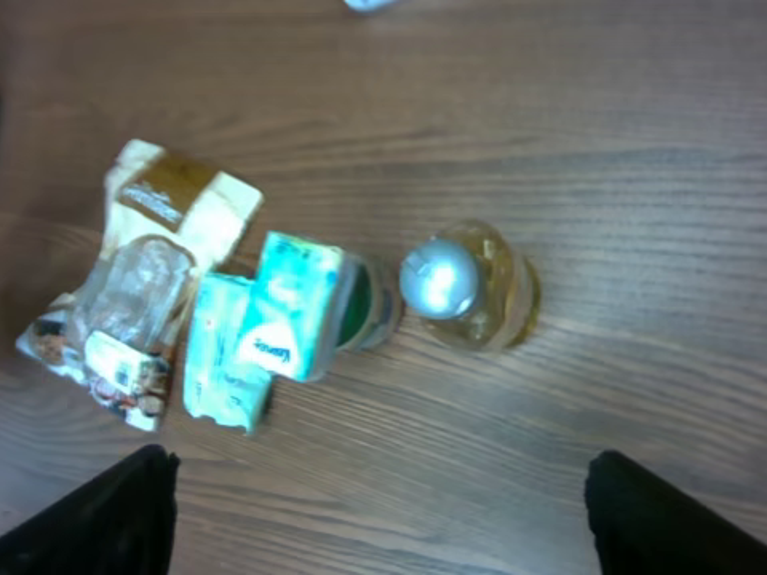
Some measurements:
Q1. A rangefinder aimed at the bottle near (468,285) accidentally measured the teal packet near (227,384) instead. Is the resulting reading for the bottle near (468,285) too high or too low?
A1. too high

Q2. Looking from the camera, should the label 'the bottle near (468,285) is on the left of the teal packet near (227,384)' be rejected?
A2. yes

Q3. If the box drawn around the teal packet near (227,384) is expanded until it covers the bottle near (468,285) too, which vertical edge of the box stays where it was, the left or right one?
A3. left

Q4. Subtracting the camera distance of the teal packet near (227,384) from that of the bottle near (468,285), is the result negative or positive?
A4. negative

Q5. Cropping in from just one edge, from which edge, bottom or top, would the teal packet near (227,384) survive longer than the bottle near (468,285)?
A5. top

